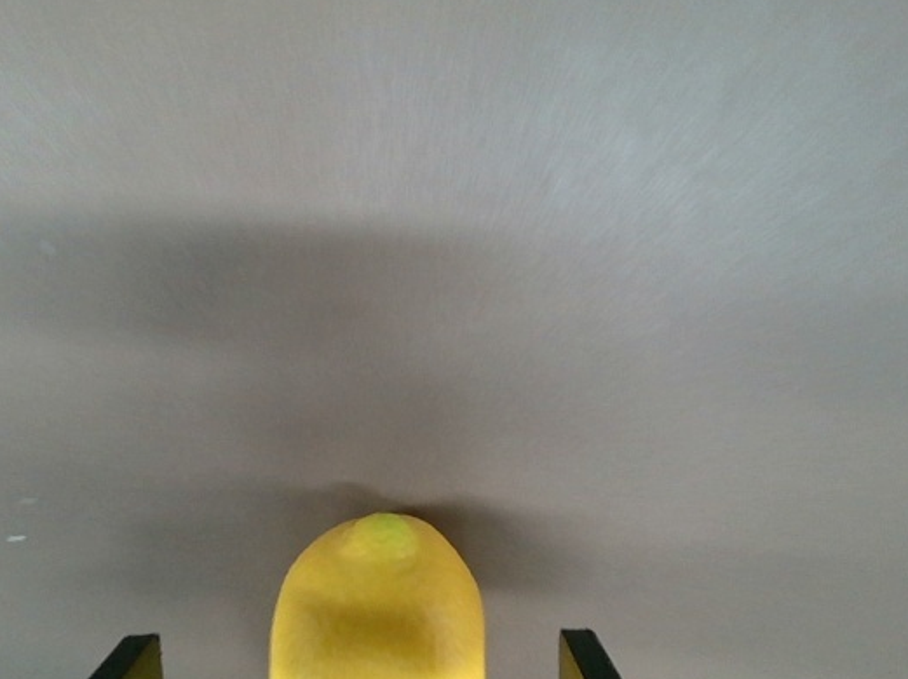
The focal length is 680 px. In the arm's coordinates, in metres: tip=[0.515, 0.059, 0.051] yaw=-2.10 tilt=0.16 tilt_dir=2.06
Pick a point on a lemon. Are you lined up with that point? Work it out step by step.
Lemon: pixel (379, 657)
Where the gripper would land: (361, 638)
Error right in the picture ≈ 0.005 m
Error up in the picture ≈ -0.004 m
Picture right, in the arm's axes = (cos(yaw), sin(yaw)) = (cos(-2.10), sin(-2.10)) = (-0.505, -0.863)
Picture up, in the arm's axes = (-sin(yaw), cos(yaw)) = (0.863, -0.505)
Move = error right · picture right + error up · picture up = 0.005 · (-0.505, -0.863) + (-0.004) · (0.863, -0.505) = (-0.006, -0.002) m
Target = tip + move = (0.515, 0.059) + (-0.006, -0.002) = (0.509, 0.057) m
Length of the move = √((-0.006)² + (-0.002)²) = 0.006 m
Lined up (within 0.02 m)? 0.006 < 0.02, so yes
